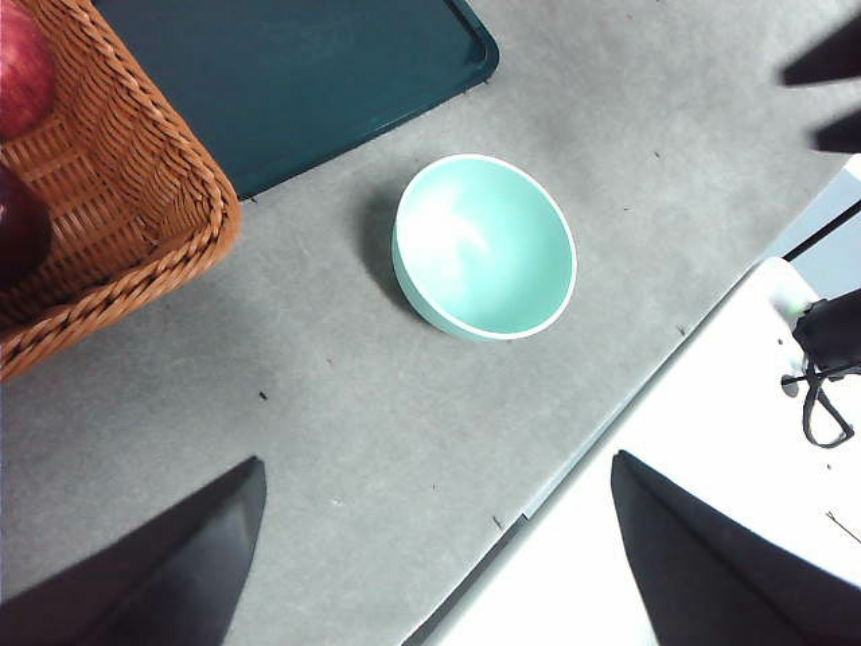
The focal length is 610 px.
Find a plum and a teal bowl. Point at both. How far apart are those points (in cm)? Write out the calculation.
Plum: pixel (20, 222), depth ≈ 26.7 cm
Teal bowl: pixel (484, 248), depth ≈ 43.1 cm
Gap in the image plane ≈ 21.4 cm
Depth gap = 43.1 − 26.7 = 16.4 cm
Distance = √(gap in the image plane² + depth gap²) = √(21.4² + 16.4²) = 27.0 cm
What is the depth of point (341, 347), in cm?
36.8
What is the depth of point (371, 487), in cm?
35.0
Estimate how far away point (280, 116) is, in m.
0.397
